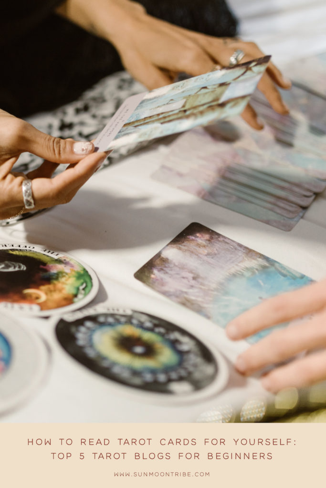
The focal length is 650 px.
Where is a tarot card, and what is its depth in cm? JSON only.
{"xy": [216, 276], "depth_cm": 45.6}
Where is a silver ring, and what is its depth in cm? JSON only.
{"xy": [27, 194], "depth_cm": 43.0}
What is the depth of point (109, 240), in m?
0.483
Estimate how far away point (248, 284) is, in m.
0.452
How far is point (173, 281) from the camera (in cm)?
44.9
